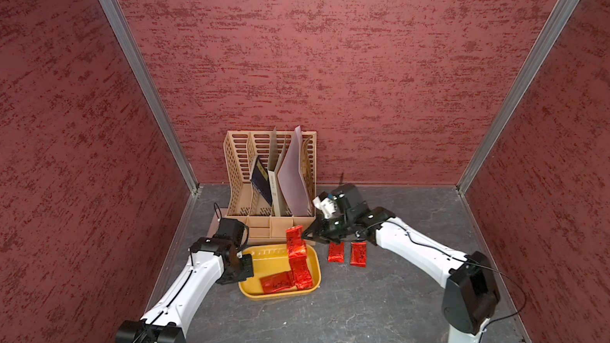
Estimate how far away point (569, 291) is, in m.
0.75
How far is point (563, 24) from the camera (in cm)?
76.6
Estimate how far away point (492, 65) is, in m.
0.88
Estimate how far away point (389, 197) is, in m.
1.20
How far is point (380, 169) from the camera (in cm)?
120.0
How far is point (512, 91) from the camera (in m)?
0.92
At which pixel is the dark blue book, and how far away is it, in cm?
(260, 178), 101.6 cm
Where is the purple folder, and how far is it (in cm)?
(291, 178), 96.7 cm
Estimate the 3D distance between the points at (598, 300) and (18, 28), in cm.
136.2
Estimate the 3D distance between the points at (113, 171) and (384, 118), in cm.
87.1
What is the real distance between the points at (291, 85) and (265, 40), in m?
0.15
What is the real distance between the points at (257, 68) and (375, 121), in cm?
43.9
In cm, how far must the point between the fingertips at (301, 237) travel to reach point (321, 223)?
10.5
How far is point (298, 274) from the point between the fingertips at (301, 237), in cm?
14.1
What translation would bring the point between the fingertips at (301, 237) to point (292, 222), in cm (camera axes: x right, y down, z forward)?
-4.2, -3.7, 17.2
